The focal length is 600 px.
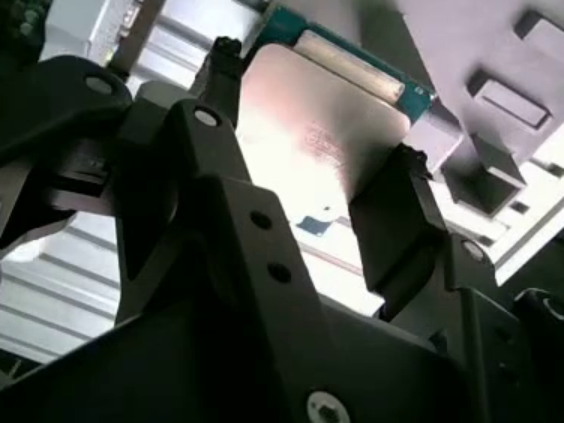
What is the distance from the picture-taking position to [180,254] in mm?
89

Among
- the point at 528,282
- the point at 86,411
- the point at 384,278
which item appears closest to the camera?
the point at 86,411

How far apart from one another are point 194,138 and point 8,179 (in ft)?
0.097

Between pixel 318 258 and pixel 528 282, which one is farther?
pixel 528 282

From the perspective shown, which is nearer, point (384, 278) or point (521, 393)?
point (521, 393)

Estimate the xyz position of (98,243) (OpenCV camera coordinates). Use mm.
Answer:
(-152, 26, 492)

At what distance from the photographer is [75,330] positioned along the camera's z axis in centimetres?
55.5

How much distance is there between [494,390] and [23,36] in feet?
1.189

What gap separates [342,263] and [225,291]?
1.420 feet

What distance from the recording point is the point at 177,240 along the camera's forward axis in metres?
0.091

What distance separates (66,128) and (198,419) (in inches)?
1.98

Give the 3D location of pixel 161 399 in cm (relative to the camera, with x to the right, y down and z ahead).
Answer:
(-1.3, 2.0, 6.6)

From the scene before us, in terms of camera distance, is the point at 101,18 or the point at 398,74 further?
the point at 101,18

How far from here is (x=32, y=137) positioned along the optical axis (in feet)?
0.280

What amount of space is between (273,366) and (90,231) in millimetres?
446

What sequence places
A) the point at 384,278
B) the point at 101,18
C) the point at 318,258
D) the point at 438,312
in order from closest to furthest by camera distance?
the point at 438,312 → the point at 384,278 → the point at 101,18 → the point at 318,258

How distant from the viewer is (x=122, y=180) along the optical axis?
0.104 meters

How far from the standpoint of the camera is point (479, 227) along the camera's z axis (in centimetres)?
48.1

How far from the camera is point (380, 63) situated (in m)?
0.137

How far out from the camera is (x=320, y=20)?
0.369 metres

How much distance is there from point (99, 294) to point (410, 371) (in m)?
0.479

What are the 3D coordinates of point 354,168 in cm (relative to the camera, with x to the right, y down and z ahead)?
(1.8, -1.1, 15.1)

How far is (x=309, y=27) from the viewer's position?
131mm
